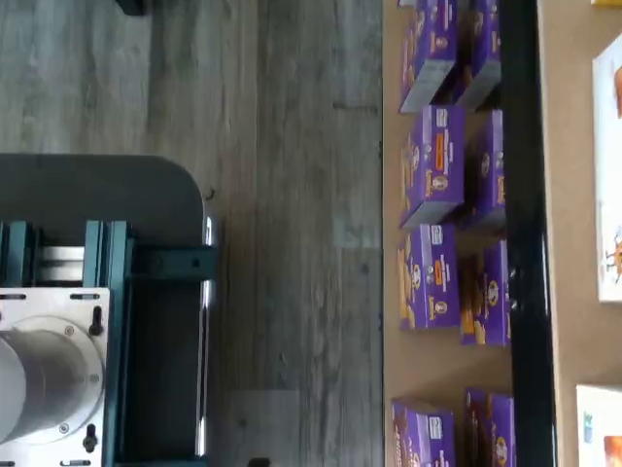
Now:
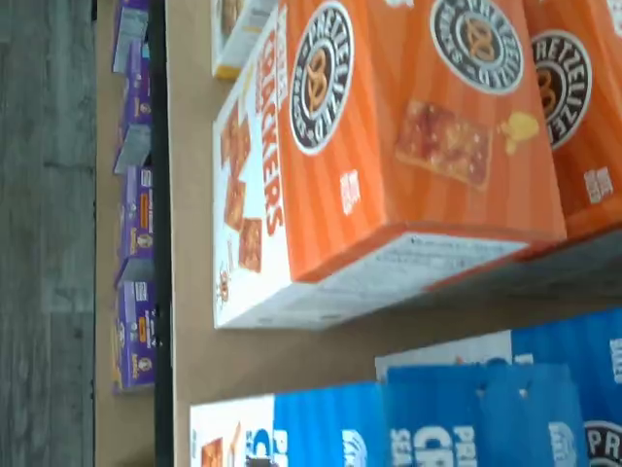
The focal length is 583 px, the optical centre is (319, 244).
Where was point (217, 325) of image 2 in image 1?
[602, 298]
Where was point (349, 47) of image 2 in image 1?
out of view
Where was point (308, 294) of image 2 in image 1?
out of view
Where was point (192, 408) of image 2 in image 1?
[580, 387]
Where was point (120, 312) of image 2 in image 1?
[413, 254]
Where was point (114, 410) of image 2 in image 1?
[400, 343]
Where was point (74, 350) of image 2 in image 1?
[362, 283]
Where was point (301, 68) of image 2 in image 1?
out of view
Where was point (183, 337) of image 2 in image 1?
[564, 308]
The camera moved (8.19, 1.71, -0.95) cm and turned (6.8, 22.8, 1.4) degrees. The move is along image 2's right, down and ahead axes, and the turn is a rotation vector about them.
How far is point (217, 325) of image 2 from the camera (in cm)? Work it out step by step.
In image 1: (602, 298)
Lens distortion: small
With the camera's turn undone = (602, 298) rotated by (-6.8, -22.8, -1.4) degrees = (355, 357)
Parallax in x = 355 - 217 = 138 px
Pixels from centre = 355 - 319 = 36 px
Depth = (focal length · move right - pixels from centre · move ahead) / parallax = (583 · 8.19 - 36 · (-0.95)) / 138 = (4774.77 - (-34.2)) / 138 = 4808.97 / 138 = 34.8 cm
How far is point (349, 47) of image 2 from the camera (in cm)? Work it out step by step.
In image 1: out of view, so can't triangulate
Depth by eye ≈ 20.2 cm
